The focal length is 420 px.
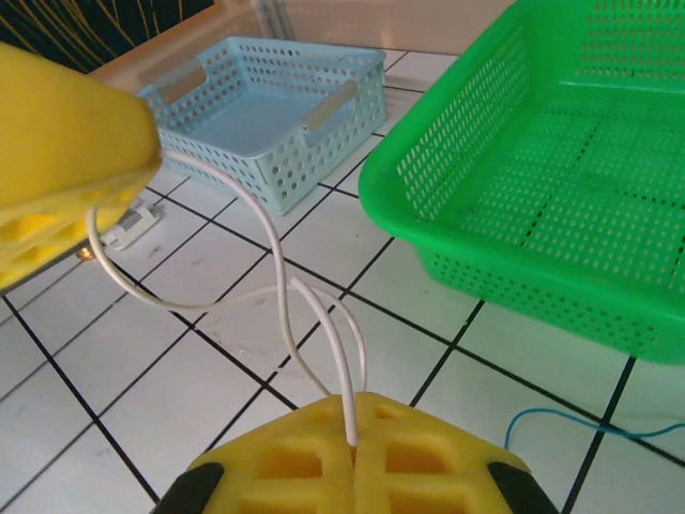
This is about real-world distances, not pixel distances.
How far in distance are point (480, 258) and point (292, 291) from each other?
0.188 m

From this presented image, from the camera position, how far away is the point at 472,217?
37.1 centimetres

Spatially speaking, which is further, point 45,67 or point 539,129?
point 539,129

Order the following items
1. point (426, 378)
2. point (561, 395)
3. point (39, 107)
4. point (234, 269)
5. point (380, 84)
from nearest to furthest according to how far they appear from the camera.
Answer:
1. point (39, 107)
2. point (561, 395)
3. point (426, 378)
4. point (234, 269)
5. point (380, 84)

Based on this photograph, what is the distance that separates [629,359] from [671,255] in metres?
0.093

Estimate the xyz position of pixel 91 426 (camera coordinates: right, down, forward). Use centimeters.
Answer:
(-19.6, 12.9, 32.7)

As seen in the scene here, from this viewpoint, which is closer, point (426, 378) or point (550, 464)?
point (550, 464)

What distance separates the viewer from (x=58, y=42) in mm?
537

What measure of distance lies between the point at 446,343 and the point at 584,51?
35.7 centimetres

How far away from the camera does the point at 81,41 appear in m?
0.557

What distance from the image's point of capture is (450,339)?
30.4 centimetres

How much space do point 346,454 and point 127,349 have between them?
363mm

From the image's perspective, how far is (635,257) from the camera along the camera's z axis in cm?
30.7

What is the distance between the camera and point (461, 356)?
294 millimetres

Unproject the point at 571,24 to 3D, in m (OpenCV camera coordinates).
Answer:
(0.233, -0.242, 0.426)

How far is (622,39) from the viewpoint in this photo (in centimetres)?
41.6

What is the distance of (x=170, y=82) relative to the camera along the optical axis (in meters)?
0.572
